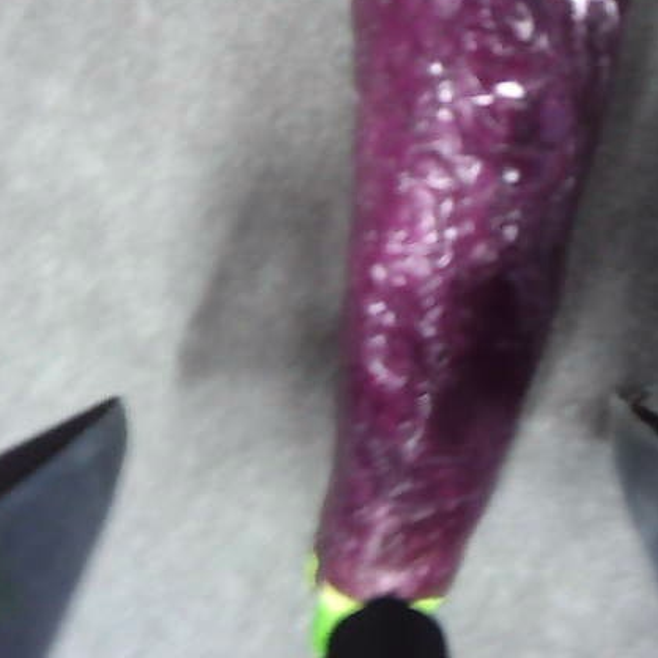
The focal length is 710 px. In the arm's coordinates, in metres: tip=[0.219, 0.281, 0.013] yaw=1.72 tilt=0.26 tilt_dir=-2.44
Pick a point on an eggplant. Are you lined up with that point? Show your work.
Eggplant: pixel (491, 3)
Going straight down, the gripper lands at: (375, 414)
Gap right in the picture ≈ 0.018 m
Gap up in the picture ≈ 0.066 m
Picture right, in the arm's axes = (cos(yaw), sin(yaw)) = (cos(1.72), sin(1.72)) = (-0.149, 0.989)
Picture up, in the arm's axes = (-sin(yaw), cos(yaw)) = (-0.989, -0.149)
Move = gap right · picture right + gap up · picture up = 0.018 · (-0.149, 0.989) + 0.066 · (-0.989, -0.149) = (-0.068, 0.008) m
Goal = tip + move = (0.219, 0.281) + (-0.068, 0.008) = (0.151, 0.289) m
Length of the move = √((-0.068)² + 0.008²) = 0.068 m
Lined up (within 0.02 m)? 0.068 ≥ 0.02, so no
